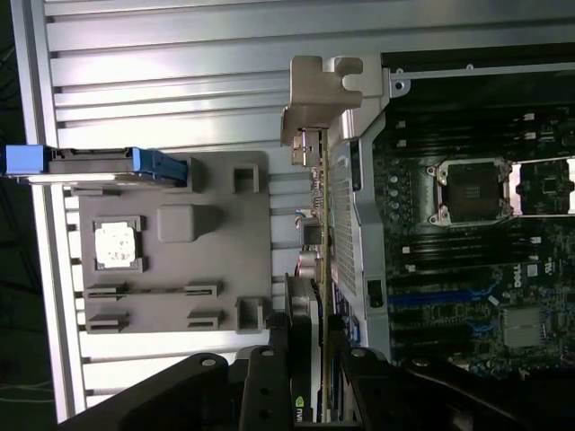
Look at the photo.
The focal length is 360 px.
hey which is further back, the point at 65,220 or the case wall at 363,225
point at 65,220
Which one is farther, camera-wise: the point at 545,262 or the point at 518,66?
point at 545,262
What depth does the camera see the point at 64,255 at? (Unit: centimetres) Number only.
41.6
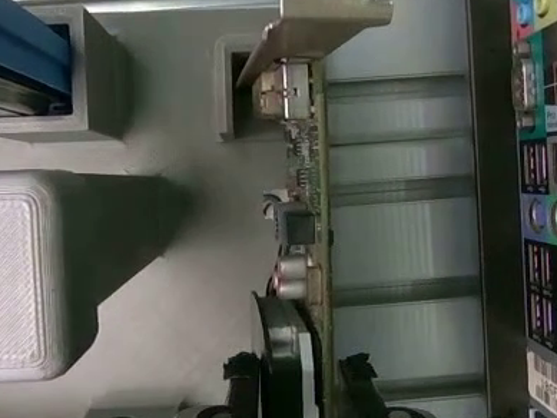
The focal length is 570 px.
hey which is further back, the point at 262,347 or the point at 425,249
point at 425,249
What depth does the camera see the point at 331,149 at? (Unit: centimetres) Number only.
21.9
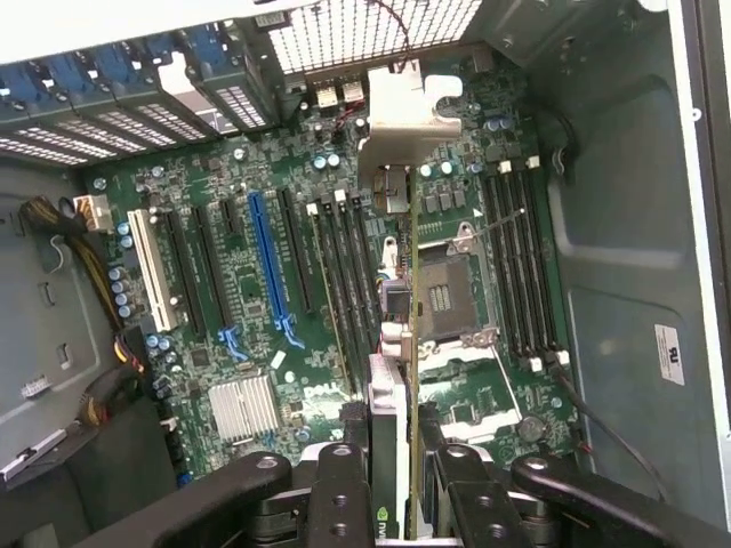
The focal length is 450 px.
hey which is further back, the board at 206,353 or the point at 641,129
board at 206,353
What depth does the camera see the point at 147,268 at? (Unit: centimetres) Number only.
30.8
